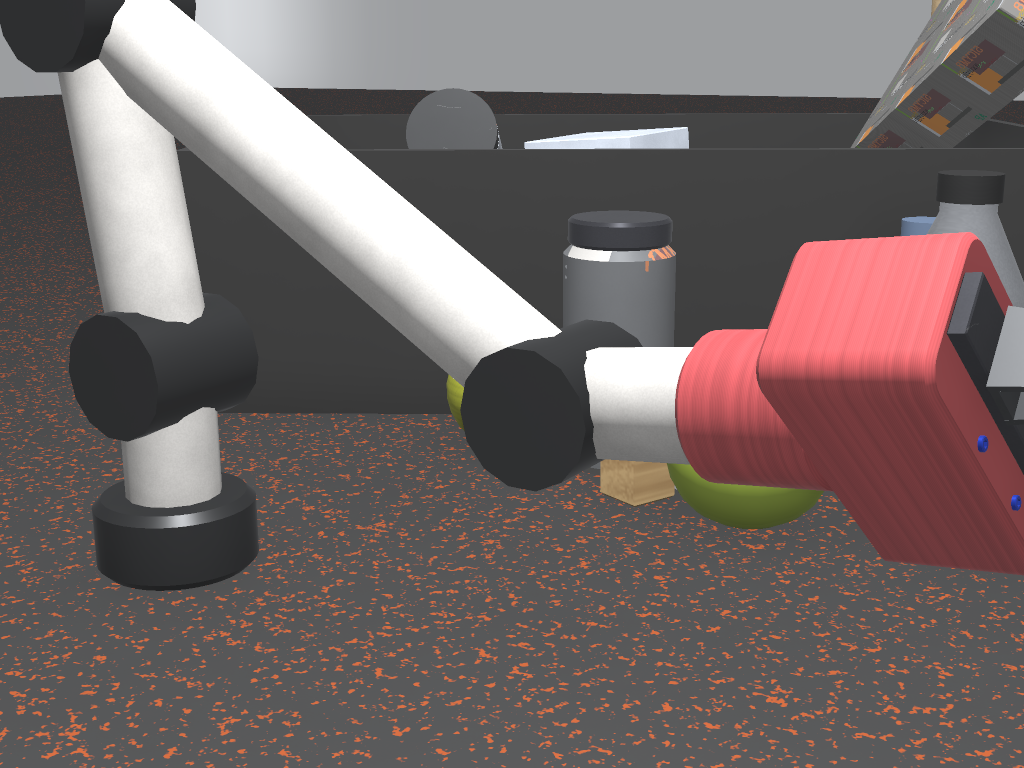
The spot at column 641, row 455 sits 496 mm from the camera.
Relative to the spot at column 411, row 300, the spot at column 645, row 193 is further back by 308 mm.
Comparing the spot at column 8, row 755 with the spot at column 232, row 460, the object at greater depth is the spot at column 232, row 460.
